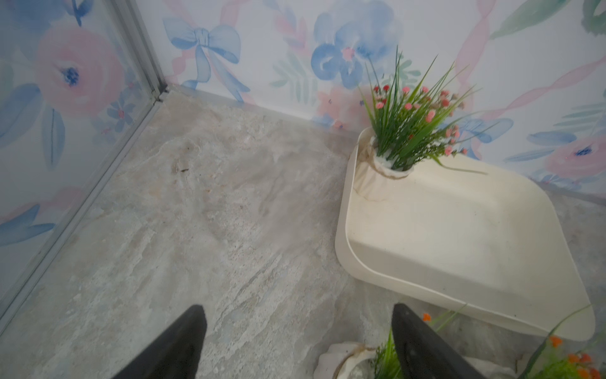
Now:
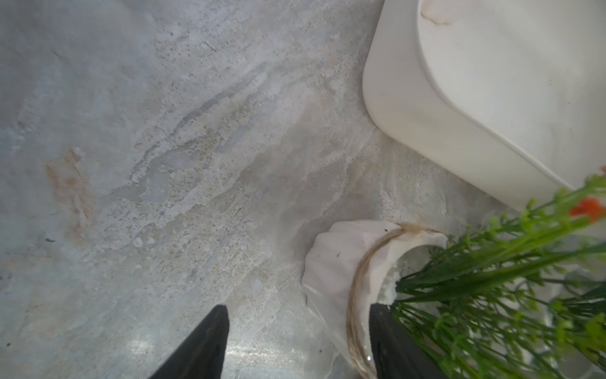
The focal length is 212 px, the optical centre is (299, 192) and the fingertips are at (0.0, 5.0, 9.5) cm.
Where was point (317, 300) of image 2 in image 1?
out of view
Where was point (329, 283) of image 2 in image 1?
out of view
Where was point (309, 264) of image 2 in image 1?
[315, 377]
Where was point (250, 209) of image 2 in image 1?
[276, 341]
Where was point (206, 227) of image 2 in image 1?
[252, 356]
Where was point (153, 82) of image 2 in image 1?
[226, 273]
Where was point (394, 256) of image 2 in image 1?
[349, 368]
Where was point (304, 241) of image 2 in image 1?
[311, 361]
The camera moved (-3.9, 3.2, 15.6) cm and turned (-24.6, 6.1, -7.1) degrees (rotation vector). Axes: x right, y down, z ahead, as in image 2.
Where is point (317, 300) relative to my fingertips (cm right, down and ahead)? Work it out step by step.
In image 1: out of view, so can't triangulate
Estimated depth ≈ 14.2 cm
Right of the camera ≈ 1.2 cm
Down from the camera ≈ 6.8 cm
From the fingertips = (right, down, depth) - fingertips = (1.2, 6.8, 14.2) - (0.0, 5.0, 9.5) = (1.2, 1.8, 4.7) cm
Between the fingers? no
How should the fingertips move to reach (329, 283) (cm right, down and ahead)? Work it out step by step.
In image 1: out of view, so can't triangulate
Estimated depth ≈ 13.2 cm
Right of the camera ≈ 1.9 cm
Down from the camera ≈ 5.3 cm
From the fingertips = (right, down, depth) - fingertips = (1.9, 5.3, 13.2) - (0.0, 5.0, 9.5) = (1.9, 0.3, 3.7) cm
Between the fingers? no
